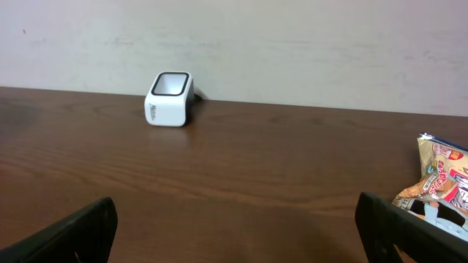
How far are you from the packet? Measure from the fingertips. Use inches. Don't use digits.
Twelve inches
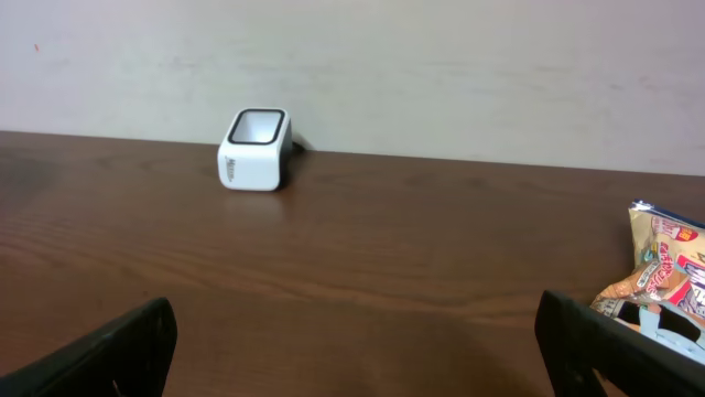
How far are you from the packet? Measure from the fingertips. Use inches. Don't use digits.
Twelve inches
